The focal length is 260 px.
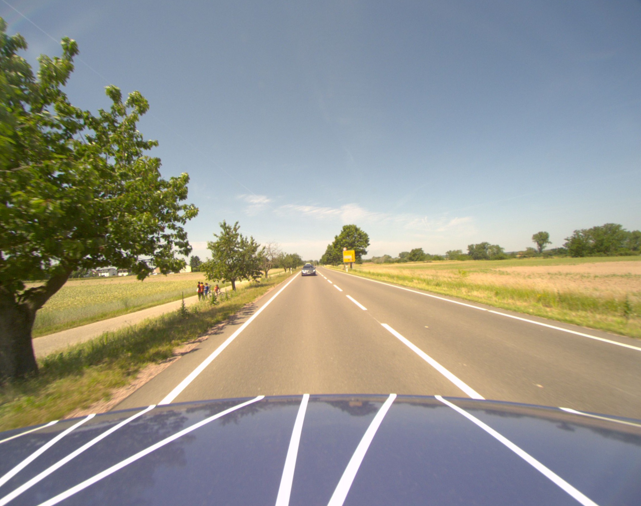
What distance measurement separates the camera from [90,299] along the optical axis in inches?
633

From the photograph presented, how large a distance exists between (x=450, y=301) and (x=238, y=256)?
536 inches

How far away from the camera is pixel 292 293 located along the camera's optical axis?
1449cm

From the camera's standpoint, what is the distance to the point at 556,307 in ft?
27.5

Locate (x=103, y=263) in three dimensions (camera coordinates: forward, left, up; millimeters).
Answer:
(5210, 4646, -227)

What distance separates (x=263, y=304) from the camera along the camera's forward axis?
1067 centimetres

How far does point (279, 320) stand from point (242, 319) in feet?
4.02

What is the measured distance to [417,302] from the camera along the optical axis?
10311 millimetres

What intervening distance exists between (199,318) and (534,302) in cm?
1190

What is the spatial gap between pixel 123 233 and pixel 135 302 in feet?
51.2

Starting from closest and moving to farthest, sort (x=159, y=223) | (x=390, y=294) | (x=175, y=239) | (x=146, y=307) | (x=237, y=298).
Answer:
(x=175, y=239) < (x=159, y=223) < (x=390, y=294) < (x=237, y=298) < (x=146, y=307)

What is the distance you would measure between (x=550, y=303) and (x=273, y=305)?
31.0ft

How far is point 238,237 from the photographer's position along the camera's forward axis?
66.3 feet

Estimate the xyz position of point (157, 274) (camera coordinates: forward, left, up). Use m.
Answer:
(6.33, 4.21, -0.55)

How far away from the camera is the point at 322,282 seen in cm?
2272

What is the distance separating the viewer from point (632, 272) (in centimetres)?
2721

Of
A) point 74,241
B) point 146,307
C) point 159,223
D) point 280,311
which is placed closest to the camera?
point 74,241

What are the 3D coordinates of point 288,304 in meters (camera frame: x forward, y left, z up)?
(10.43, 1.37, -2.15)

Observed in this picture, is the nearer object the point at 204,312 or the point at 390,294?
the point at 204,312

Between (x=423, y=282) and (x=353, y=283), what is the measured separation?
5047 millimetres

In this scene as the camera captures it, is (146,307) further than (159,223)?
Yes

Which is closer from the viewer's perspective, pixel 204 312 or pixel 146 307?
pixel 204 312

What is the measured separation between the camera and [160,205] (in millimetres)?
5664
